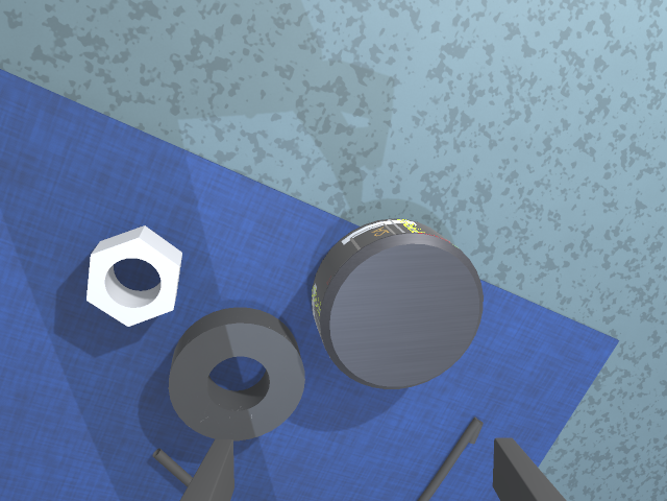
1. Work out how far the can seen at (396,304) is from the camera's viewpoint.
approx. 0.258 metres
2. Is the separation between the spot at pixel (636,249) and the camera under 0.1 metres?
no
3. Quick one: depth of the nut seen at (126,297)?
approx. 0.256 metres
4. Need the closer of the spot at pixel (650,438) and the spot at pixel (123,267) to the camera.
the spot at pixel (123,267)
5. How far is the spot at pixel (119,30) from where the picture was taken?
approx. 0.232 metres
6. Please tell me the depth of the spot at pixel (187,88) as seen from the camera.
approx. 0.244 metres
7. How far away from the viewer does the spot at pixel (49,182) sit?
approx. 0.243 metres
8. Estimate the real-world distance between the spot at pixel (49,182) and the nut seen at (126,297).
approx. 0.063 metres
